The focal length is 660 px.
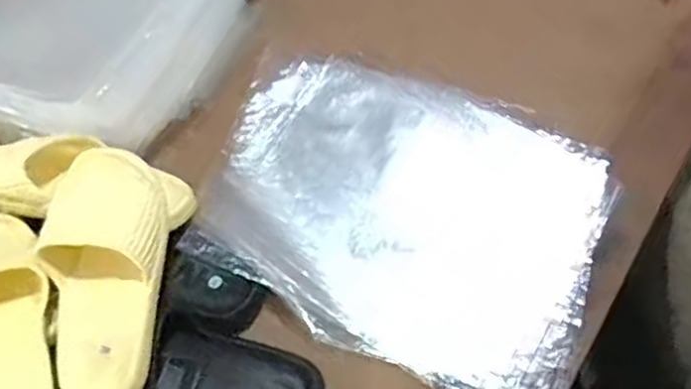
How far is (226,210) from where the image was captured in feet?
2.40

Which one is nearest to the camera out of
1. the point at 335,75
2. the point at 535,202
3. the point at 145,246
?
the point at 145,246

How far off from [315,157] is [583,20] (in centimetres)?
38.5

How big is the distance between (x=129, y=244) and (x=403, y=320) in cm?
27.2

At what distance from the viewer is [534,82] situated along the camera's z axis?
851mm

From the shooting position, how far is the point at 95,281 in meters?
0.65

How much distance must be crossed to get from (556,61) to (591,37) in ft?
0.18

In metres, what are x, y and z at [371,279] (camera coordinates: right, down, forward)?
(0.030, 0.092, 0.712)

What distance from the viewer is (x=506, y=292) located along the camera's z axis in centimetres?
68.9

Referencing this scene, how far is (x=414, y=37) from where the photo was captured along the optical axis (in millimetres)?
855

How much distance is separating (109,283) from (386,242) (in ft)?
0.90

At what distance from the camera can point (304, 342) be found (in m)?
0.69

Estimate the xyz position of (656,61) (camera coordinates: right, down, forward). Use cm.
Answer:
(40.1, -17.3, 81.4)

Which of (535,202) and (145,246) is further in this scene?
(535,202)

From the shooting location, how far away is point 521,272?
695 mm

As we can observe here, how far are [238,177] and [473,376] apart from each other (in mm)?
335

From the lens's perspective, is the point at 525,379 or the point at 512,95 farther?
the point at 512,95

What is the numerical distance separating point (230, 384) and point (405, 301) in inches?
7.58

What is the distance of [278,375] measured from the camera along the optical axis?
0.68m

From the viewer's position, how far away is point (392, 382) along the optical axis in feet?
2.20

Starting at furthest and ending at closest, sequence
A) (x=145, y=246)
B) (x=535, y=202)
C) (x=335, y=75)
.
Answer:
(x=335, y=75) > (x=535, y=202) > (x=145, y=246)

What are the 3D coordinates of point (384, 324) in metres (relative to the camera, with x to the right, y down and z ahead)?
(0.042, 0.136, 0.689)

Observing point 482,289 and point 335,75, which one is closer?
point 482,289
